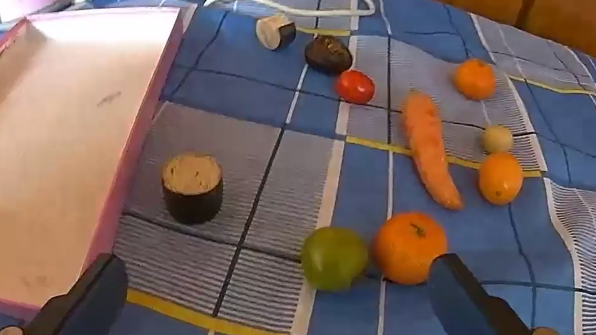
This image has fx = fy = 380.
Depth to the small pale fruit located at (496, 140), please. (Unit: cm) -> 26.2 cm
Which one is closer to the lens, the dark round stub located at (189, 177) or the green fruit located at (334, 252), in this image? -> The green fruit
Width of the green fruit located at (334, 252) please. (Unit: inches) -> 1.3 in
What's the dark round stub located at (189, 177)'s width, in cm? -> 3.3 cm
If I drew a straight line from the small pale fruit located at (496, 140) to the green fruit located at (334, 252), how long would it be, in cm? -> 17.8 cm
